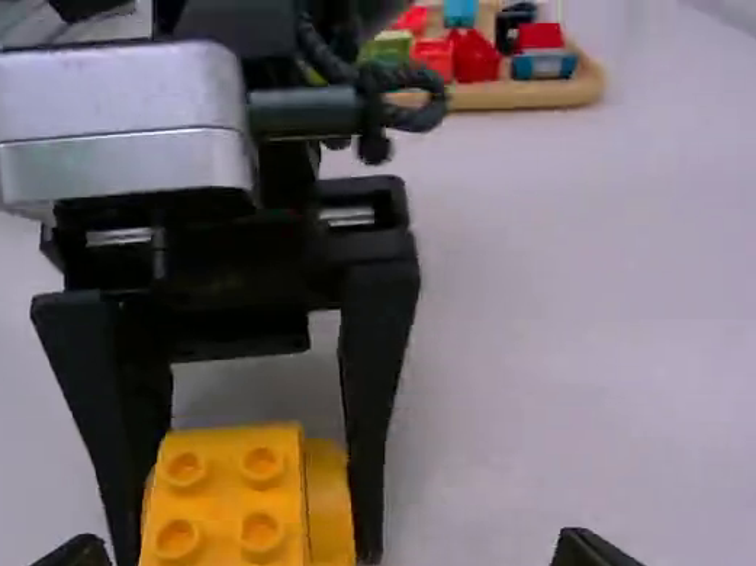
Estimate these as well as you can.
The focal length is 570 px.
* **forward reach from fingertips to the four-stud block at (234, 508):** 2.2 cm
* **lateral correction for the four-stud block at (234, 508):** Left
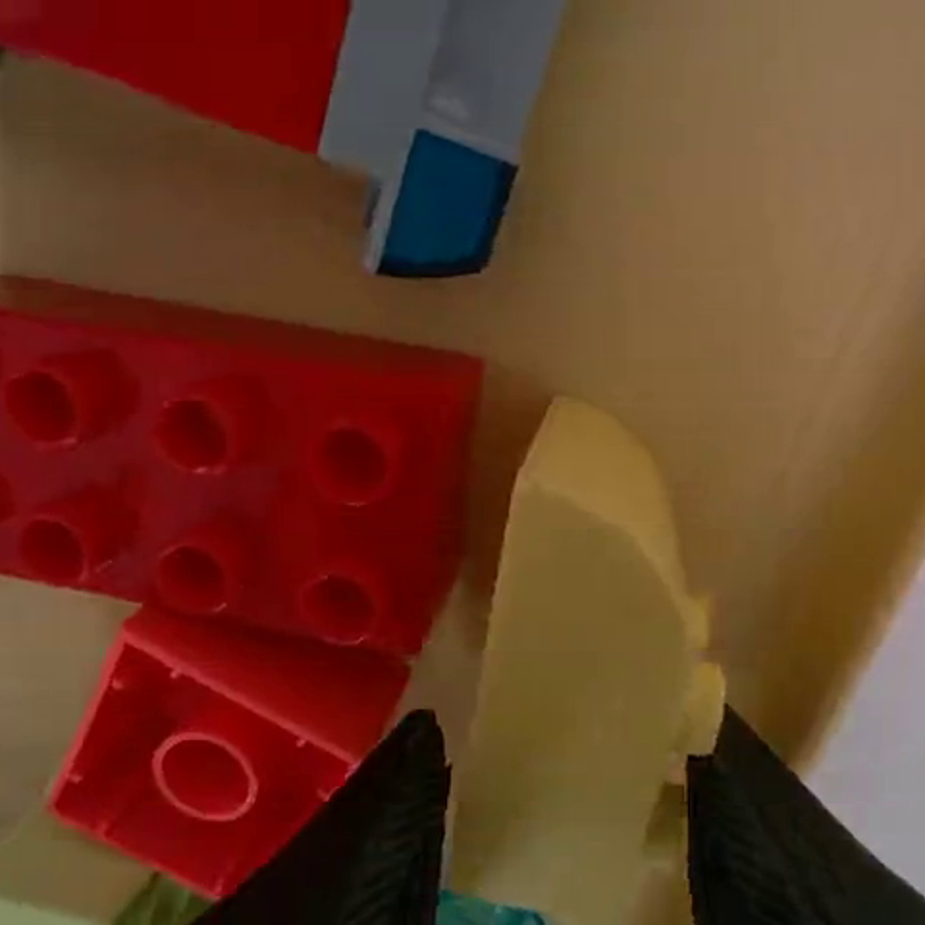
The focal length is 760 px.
* **lateral correction for the red studded brick at (201, 463):** Left
